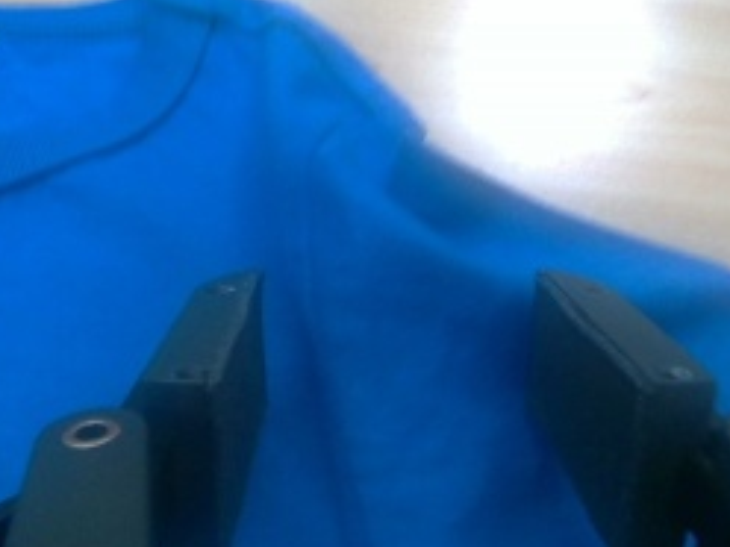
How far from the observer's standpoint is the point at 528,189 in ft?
0.469

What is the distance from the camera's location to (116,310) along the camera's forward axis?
0.353 ft

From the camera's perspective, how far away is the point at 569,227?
0.403ft

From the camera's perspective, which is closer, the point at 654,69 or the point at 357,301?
the point at 357,301

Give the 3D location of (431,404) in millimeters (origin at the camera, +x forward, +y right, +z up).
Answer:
(95, 10, -19)

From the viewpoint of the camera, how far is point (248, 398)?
3.36 inches

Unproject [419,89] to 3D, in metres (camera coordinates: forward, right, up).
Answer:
(0.161, 0.014, 0.046)

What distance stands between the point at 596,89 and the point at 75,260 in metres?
0.129

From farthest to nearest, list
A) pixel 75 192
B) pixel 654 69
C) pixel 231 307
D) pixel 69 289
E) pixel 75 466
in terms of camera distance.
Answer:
pixel 654 69
pixel 75 192
pixel 69 289
pixel 231 307
pixel 75 466

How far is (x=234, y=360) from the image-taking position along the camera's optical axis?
78 millimetres

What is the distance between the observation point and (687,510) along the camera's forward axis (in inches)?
2.71

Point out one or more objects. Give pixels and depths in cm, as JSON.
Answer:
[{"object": "T-shirt", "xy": [22, 266], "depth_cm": 13.0}]

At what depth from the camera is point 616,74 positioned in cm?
16.5

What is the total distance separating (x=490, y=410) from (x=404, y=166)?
59mm

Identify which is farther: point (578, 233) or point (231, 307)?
point (578, 233)

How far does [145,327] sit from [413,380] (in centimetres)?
4.5

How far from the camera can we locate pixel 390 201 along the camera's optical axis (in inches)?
4.91

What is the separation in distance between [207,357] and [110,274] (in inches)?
1.87
